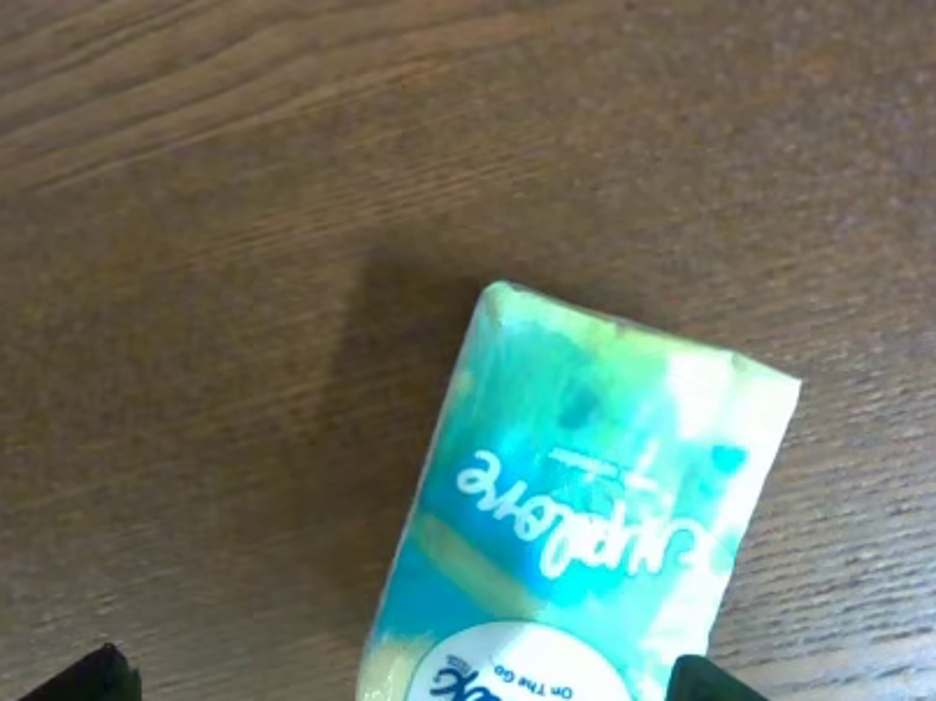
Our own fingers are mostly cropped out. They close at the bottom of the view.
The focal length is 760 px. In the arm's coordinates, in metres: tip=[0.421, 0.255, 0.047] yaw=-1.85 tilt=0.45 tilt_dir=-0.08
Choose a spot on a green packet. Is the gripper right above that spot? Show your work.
Green packet: pixel (612, 421)
Going straight down, the gripper lands at: (411, 632)
Error right in the picture: about 0.031 m
Error up in the picture: about 0.034 m
Picture right, in the arm's axes = (cos(yaw), sin(yaw)) = (cos(-1.85), sin(-1.85)) = (-0.276, -0.961)
Picture up, in the arm's axes = (-sin(yaw), cos(yaw)) = (0.961, -0.276)
Move = error right * picture right + error up * picture up = 0.031 * (-0.276, -0.961) + 0.034 * (0.961, -0.276) = (0.024, -0.039) m
Target = tip + move = (0.421, 0.255) + (0.024, -0.039) = (0.445, 0.216) m
Distance to move = sqrt(0.024^2 + (-0.039)^2) = 0.046 m
Lined up (within 0.02 m)? 0.046 >= 0.02, so no
